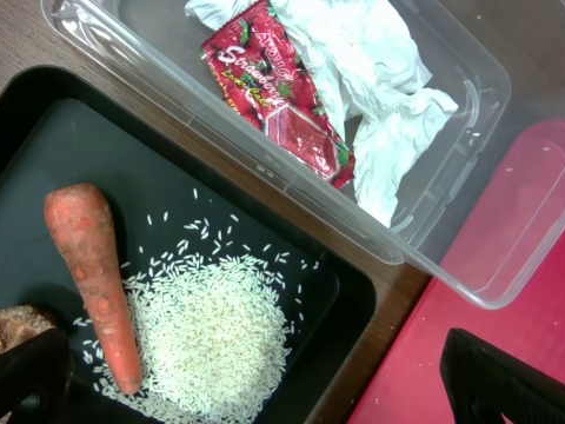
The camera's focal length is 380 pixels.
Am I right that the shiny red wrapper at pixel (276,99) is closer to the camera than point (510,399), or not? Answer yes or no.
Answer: no
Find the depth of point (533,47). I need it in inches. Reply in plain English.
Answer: The estimated depth of point (533,47) from the camera is 11.0 inches.
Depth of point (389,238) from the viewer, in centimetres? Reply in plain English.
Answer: Seen from the camera, point (389,238) lies at a depth of 21.2 centimetres.
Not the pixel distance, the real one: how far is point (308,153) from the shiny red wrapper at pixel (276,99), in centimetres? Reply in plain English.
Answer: A string stretched from point (308,153) to the shiny red wrapper at pixel (276,99) would measure 4.3 centimetres.
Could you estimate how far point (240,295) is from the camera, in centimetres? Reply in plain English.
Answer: Measured from the camera, point (240,295) is 28.4 centimetres away.
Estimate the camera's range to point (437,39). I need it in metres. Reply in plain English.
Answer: The estimated depth of point (437,39) from the camera is 0.309 metres.
